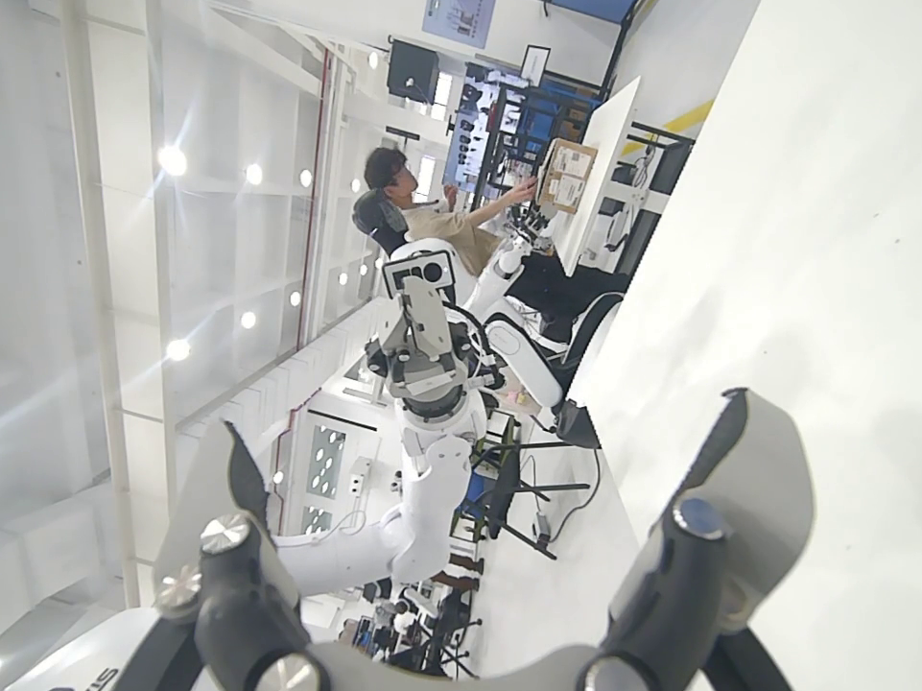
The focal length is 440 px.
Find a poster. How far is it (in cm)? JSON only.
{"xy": [458, 11], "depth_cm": 390.1}
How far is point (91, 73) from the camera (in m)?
2.972
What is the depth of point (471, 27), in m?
3.949
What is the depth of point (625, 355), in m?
0.563
